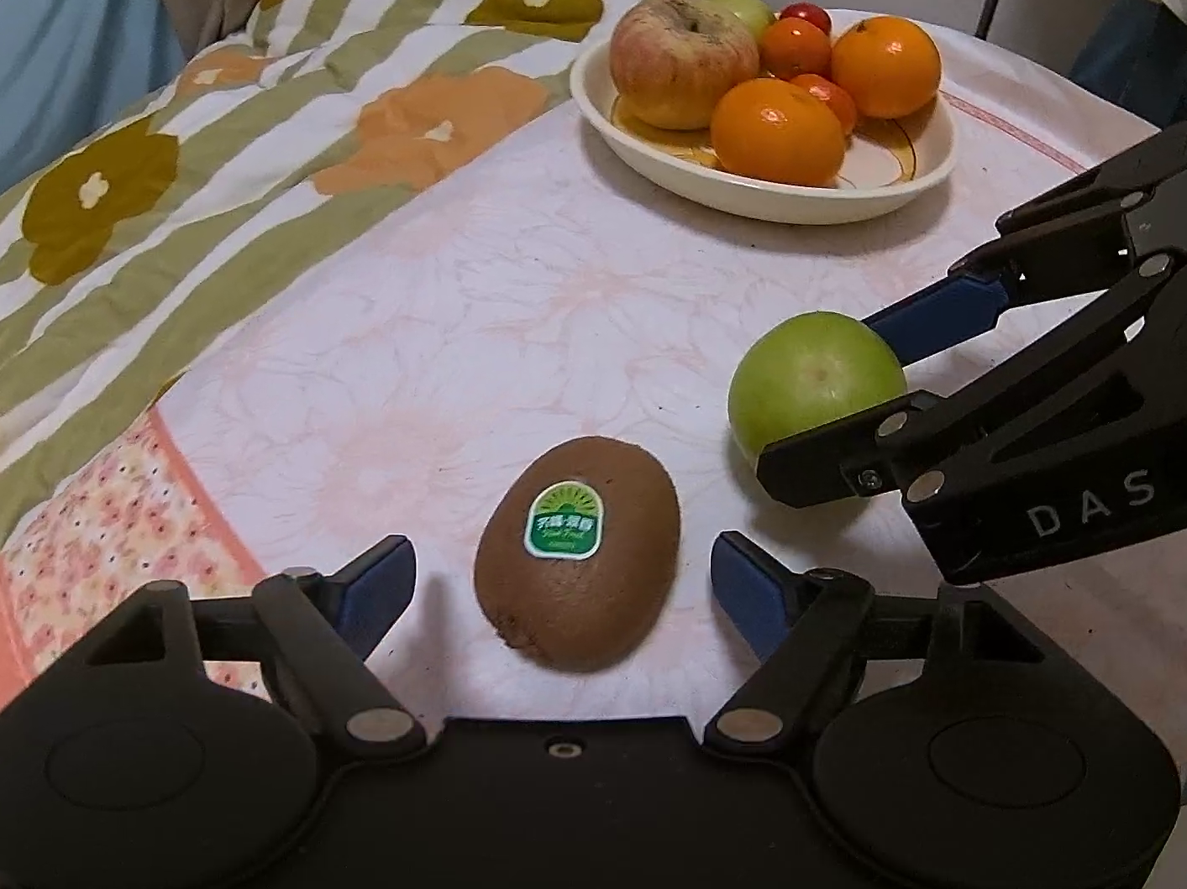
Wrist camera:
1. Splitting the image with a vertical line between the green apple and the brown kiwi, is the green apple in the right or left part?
right
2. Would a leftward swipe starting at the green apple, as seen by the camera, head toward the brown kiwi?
yes
